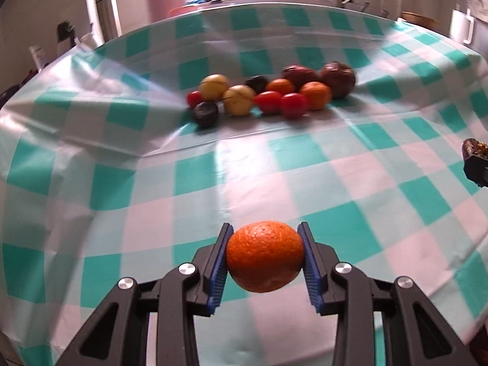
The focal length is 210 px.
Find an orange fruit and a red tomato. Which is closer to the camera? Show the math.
Orange fruit: pixel (264, 252), depth ≈ 8.6 cm
Red tomato: pixel (268, 101), depth ≈ 28.1 cm
Comparison: 8.6 < 28.1
Closer: orange fruit
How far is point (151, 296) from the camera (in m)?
0.062
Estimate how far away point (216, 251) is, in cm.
8.9
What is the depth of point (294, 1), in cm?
77.9
